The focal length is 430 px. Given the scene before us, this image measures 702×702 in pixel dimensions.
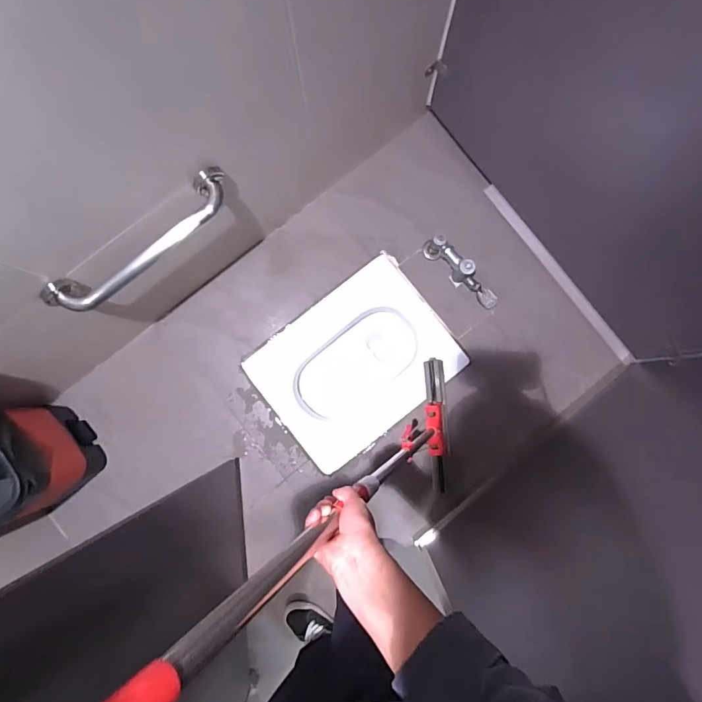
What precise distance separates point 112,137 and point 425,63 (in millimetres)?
784

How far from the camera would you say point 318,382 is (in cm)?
127.8

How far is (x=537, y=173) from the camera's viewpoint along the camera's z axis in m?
1.115

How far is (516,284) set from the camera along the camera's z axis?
123.9 centimetres

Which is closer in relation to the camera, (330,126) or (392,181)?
(330,126)

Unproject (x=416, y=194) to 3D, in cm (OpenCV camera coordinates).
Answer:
(19.1, -45.1, 123.9)

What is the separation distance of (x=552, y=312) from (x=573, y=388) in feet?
0.774

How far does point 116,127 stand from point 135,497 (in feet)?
3.123

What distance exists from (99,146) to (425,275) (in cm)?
84.8

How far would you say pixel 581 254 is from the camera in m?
1.121

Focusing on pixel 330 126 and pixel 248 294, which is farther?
pixel 248 294

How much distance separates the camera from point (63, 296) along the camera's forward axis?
84.4 cm

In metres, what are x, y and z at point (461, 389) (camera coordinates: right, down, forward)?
(0.325, 0.113, 1.237)

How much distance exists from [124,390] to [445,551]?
991mm

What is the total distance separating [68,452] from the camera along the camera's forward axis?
110.2 cm

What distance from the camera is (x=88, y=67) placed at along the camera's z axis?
67.4cm

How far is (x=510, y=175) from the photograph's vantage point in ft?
3.896

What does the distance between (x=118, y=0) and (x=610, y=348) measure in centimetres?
133.5

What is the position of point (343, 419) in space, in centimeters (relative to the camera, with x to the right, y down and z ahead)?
(-2.2, 20.6, 126.1)

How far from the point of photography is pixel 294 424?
1.244 m
